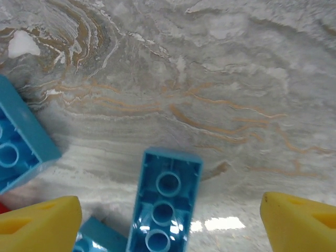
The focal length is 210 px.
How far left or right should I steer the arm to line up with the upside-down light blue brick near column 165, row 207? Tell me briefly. Something like 0.1 in to the left.
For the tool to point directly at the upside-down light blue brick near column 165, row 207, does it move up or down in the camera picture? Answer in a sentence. Move down in the image.
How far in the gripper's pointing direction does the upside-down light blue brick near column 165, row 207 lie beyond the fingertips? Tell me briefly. 0.5 in from the fingertips.
